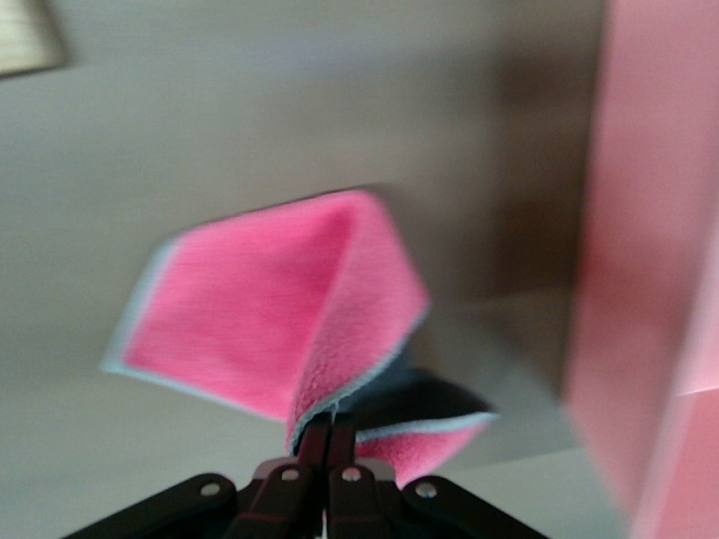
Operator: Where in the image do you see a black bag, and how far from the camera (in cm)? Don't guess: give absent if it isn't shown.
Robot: absent
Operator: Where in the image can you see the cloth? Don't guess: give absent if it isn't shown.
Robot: (291, 309)
